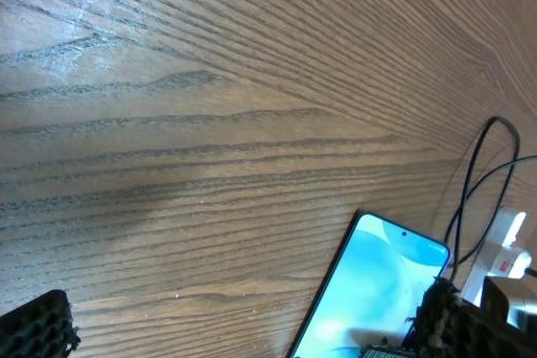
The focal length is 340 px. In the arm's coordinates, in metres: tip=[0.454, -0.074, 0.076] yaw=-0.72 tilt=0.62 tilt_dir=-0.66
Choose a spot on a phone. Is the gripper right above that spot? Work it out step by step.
Phone: at (389, 263)
Going straight down, the gripper lands at: (131, 201)
Offset right in the picture ≈ 0.196 m
Offset up in the picture ≈ -0.099 m
Picture right, in the arm's axes = (cos(yaw), sin(yaw)) = (cos(-0.72), sin(-0.72)) = (0.752, -0.659)
Picture up, in the arm's axes = (-sin(yaw), cos(yaw)) = (0.659, 0.752)
Move = offset right · picture right + offset up · picture up = 0.196 · (0.752, -0.659) + (-0.099) · (0.659, 0.752) = (0.082, -0.204) m
New position = tip + move = (0.454, -0.074) + (0.082, -0.204) = (0.536, -0.278) m
Length of the move = √(0.082² + (-0.204)²) = 0.220 m
Lined up (within 0.02 m)? 0.220 ≥ 0.02, so no
